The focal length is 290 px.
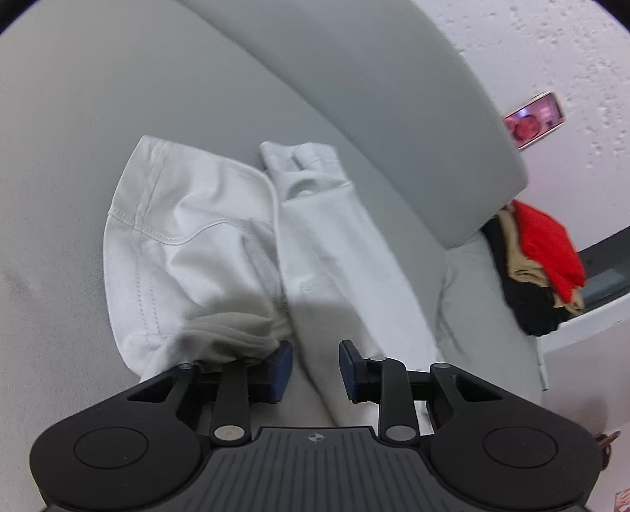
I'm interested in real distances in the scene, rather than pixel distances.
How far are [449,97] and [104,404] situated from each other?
519 millimetres

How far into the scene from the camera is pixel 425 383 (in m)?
0.091

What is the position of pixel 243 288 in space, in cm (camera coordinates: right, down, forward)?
(-3.3, 0.6, 13.5)

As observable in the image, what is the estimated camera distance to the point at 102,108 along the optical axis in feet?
0.467

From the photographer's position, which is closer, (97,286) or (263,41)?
(97,286)

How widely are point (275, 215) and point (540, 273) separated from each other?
50.8 cm

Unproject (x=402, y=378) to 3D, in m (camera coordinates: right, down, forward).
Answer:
(0.029, 0.034, 0.090)

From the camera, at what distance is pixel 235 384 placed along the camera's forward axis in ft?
0.275

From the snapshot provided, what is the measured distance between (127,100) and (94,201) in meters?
0.104

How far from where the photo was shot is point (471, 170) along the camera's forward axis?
427mm

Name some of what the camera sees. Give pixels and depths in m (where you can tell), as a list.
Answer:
- grey backrest (374, 71): 0.349 m
- grey sofa seat (59, 138)
- crumpled white garment (221, 236): 0.143 m

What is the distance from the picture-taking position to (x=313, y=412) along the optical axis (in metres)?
0.161

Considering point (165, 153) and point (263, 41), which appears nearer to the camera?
point (165, 153)

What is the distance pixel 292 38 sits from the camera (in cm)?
32.1

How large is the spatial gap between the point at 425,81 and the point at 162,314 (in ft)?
1.516

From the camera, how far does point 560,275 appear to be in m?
0.415

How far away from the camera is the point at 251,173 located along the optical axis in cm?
17.9

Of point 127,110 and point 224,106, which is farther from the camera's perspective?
point 224,106
